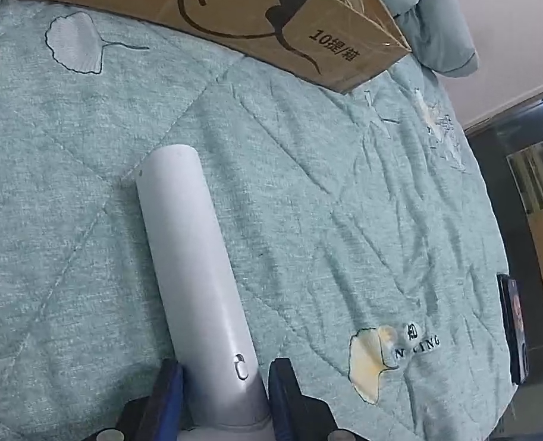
**The white handheld fan at x=203, y=289: more than 6cm from the lens or not?
(A) Yes
(B) No**
(A)

**Between the dark phone at x=515, y=330 and the point at x=301, y=371, which is at greater depth?
(A) the dark phone at x=515, y=330
(B) the point at x=301, y=371**
(A)

**What is the depth value of the point at x=137, y=218?
(A) 16.1cm
(B) 7.6cm**
(A)

**Judge whether the point at x=18, y=24 lies more than 30cm away from the camera.
(A) No
(B) Yes**
(A)

